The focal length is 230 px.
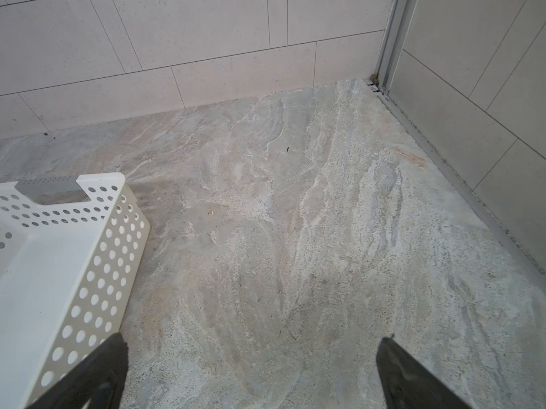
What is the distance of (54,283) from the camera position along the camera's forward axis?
0.273 m

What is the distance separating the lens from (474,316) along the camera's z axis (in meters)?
0.225

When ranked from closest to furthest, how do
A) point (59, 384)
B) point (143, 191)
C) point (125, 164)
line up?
point (59, 384) < point (143, 191) < point (125, 164)

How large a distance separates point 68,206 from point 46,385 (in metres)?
0.218

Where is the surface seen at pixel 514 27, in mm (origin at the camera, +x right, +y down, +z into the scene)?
(288, -197, 291)

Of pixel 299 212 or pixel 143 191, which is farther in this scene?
pixel 143 191

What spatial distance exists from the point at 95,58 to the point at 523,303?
2.420 feet

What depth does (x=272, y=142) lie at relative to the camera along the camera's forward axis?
410 mm

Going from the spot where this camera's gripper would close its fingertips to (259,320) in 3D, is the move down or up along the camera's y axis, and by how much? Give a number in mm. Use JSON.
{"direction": "down", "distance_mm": 59}

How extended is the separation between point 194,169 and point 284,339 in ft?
0.926

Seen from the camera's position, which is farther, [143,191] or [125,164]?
[125,164]

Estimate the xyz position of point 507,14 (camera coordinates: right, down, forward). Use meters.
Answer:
(0.285, -0.216, 0.297)

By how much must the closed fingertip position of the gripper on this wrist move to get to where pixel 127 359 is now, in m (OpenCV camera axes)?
(-0.050, -0.001, -0.014)

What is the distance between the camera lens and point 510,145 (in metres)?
0.312

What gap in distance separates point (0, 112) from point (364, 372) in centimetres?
81.5

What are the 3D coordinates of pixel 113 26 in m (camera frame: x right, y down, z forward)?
(-0.299, -0.310, 0.425)

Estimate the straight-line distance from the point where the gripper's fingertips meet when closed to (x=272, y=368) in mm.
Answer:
146

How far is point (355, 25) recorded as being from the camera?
474 millimetres

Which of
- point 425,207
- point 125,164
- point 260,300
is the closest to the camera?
point 260,300

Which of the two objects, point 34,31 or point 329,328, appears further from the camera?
point 34,31

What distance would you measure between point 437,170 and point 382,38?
320mm

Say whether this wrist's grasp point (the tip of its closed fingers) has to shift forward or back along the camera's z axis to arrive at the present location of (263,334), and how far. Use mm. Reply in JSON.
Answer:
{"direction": "forward", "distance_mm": 133}

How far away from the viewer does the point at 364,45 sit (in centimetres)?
50.2

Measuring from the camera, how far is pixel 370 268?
0.260 metres

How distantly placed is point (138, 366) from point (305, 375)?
162mm

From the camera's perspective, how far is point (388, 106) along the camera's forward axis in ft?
1.482

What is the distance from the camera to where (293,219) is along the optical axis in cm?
30.7
